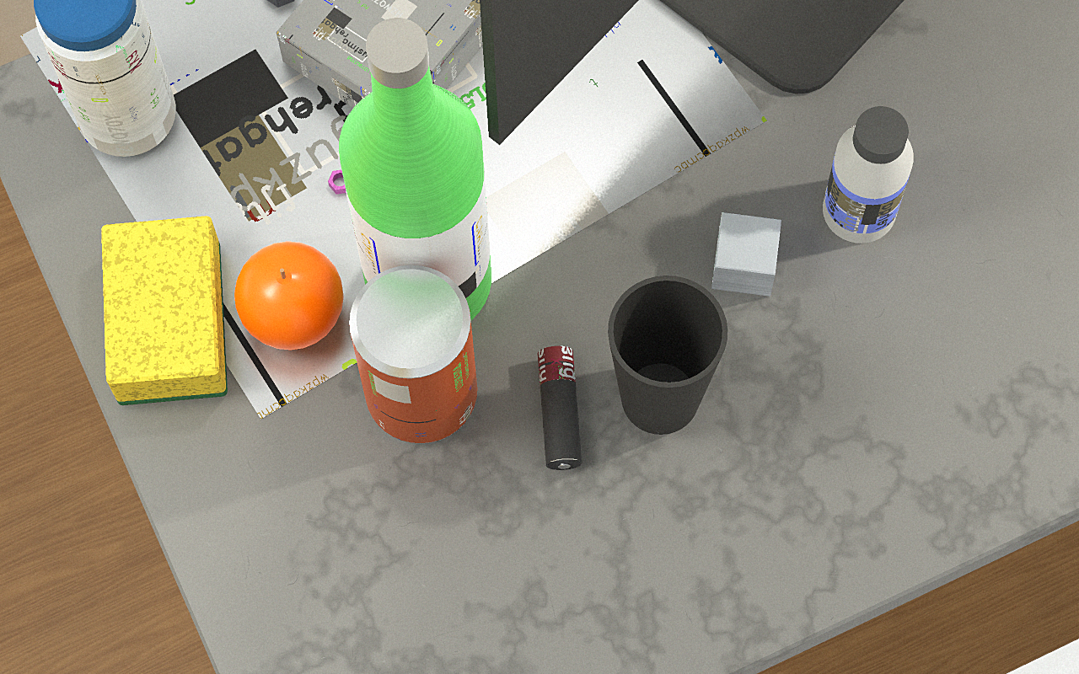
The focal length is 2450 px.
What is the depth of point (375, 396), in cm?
137.9
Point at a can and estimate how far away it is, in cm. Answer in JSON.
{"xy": [415, 353], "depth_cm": 132.6}
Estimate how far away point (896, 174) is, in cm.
140.1
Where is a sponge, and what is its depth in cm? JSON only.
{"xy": [163, 311], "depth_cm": 142.2}
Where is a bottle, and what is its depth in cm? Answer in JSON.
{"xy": [416, 168], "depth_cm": 126.3}
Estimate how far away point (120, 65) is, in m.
1.39
